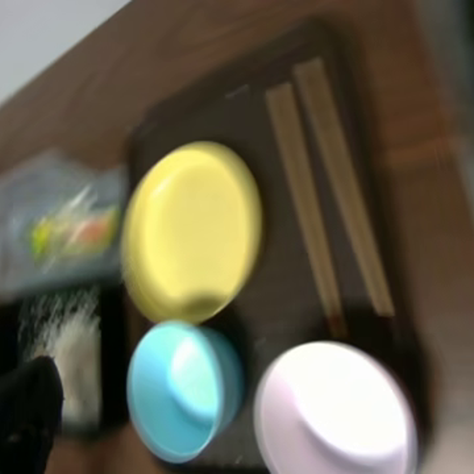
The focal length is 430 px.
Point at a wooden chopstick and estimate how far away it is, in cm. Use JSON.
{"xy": [308, 71], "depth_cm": 39.2}
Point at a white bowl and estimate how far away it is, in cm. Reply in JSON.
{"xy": [335, 421], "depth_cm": 34.0}
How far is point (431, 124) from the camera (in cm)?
32.7
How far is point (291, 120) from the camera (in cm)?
39.8
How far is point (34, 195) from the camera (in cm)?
60.8
